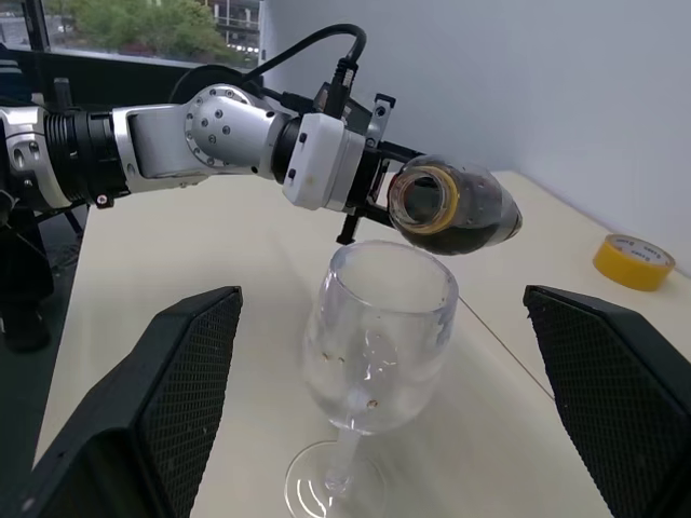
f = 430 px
What's the range from the camera to pixel (474, 331)? I need it in metres. Leave out the unit.
0.441

Give me the depth of pixel (123, 124). I need it in metres. Leave out the unit.
0.285

Does pixel (197, 365) sit beyond the 0.05 m mark from the camera? Return a boolean.
True

Can you see whether the drink seen at (459, 237) or pixel (683, 269) is farther from the camera?
pixel (683, 269)

Identify the one closer to the camera: pixel (495, 227) or pixel (607, 276).
pixel (495, 227)

